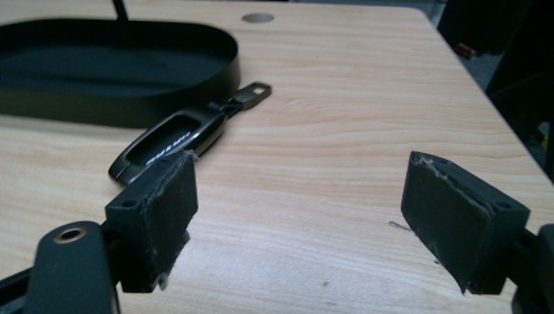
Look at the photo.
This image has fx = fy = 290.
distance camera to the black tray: 286 mm.
